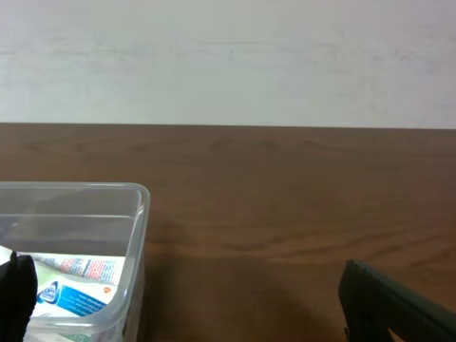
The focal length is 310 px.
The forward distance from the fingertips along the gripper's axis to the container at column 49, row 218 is 0.171 m.
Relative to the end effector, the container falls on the left.
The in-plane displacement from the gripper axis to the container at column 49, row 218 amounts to 0.130 m to the left and 0.090 m down.
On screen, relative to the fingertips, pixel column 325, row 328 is lower.
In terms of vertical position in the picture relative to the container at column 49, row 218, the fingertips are further down.
